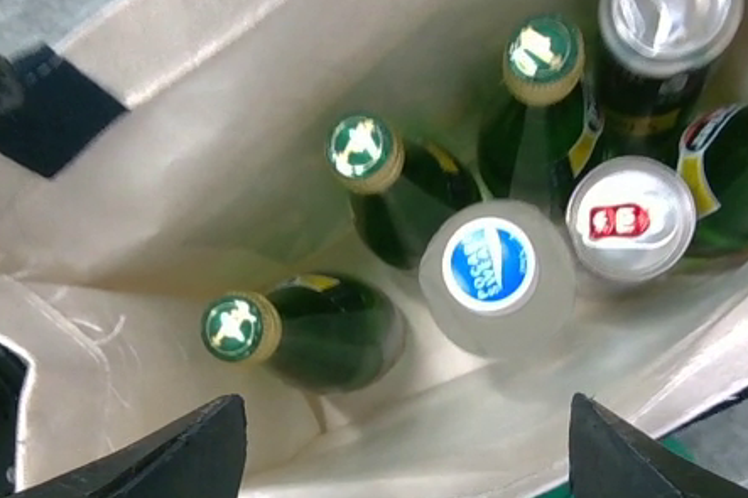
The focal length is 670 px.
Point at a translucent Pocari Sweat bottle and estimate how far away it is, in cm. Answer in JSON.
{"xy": [498, 265], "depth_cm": 20.9}
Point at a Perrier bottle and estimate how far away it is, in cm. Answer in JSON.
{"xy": [542, 125], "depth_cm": 27.3}
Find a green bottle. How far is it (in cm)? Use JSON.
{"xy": [325, 331], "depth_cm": 30.4}
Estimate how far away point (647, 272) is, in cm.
27.4
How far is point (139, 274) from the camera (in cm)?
27.1
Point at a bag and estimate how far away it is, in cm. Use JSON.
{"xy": [152, 181], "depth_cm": 23.6}
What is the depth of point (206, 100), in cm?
21.9
